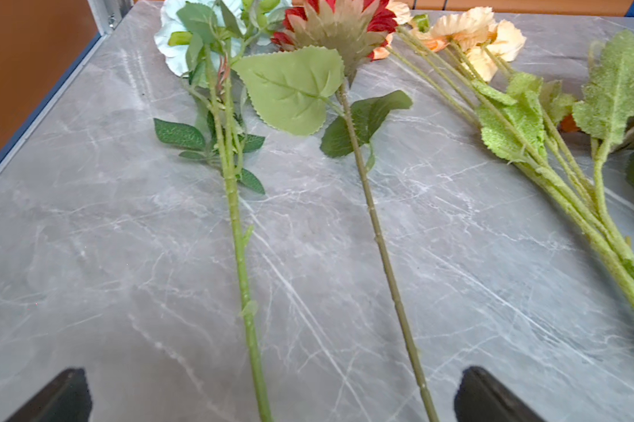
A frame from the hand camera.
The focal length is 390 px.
(1) What is the remaining forward travel for the fingers to reach the red flower seen at (x=342, y=19)?
Options: 5.2 inches | 9.4 inches | 2.9 inches
Solution: 9.4 inches
(2) How much left-right adjustment before the fingers are lined up with the red flower seen at (x=342, y=19)?
Options: right by 1.9 inches | left by 1.9 inches
Solution: right by 1.9 inches
